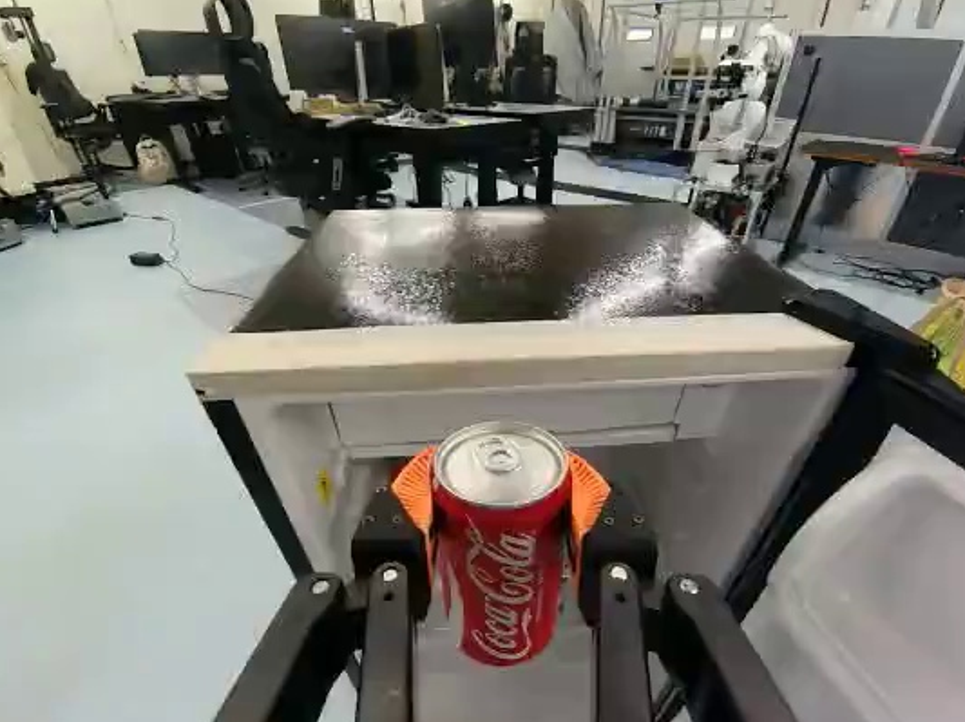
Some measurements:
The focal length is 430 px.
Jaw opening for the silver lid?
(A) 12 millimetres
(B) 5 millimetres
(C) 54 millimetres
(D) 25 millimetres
(C)
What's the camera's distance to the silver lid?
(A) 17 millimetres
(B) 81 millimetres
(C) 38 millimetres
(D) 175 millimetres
(D)
